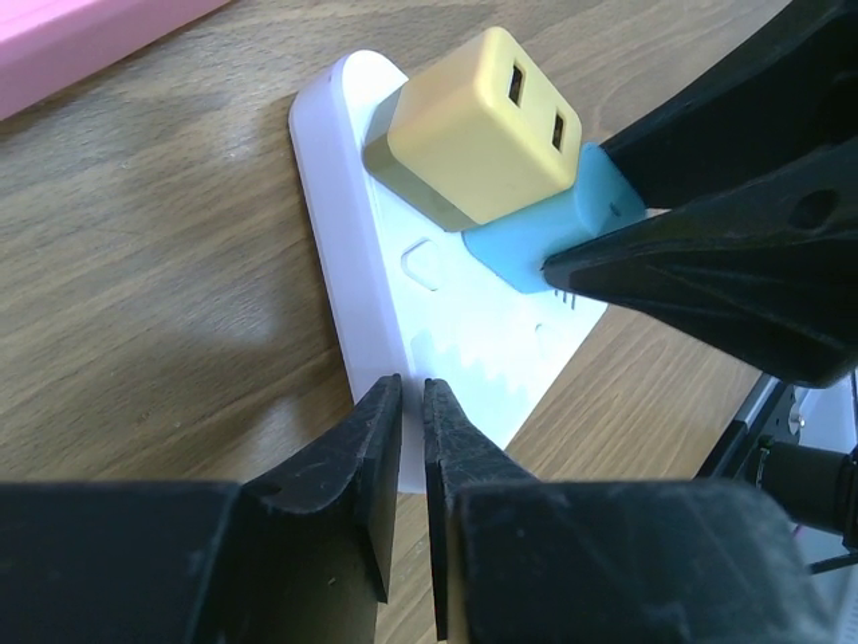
- To keep a tool well away from the blue plug adapter, on which side of the pink strip should it wait, right or left in the image?
- Left
- Going to the pink strip and then back again, does the gripper move rightward first, in the camera's view?
- No
- Does dragging the blue plug adapter rightward take it away from the middle of the image?
- Yes
- Would the pink strip need a longer hook than the blue plug adapter to pull it in to the camera?
- No
- Suppose a cable pulls the pink strip and the blue plug adapter toward the lens at the same speed. Does the pink strip arrive first?
- Yes
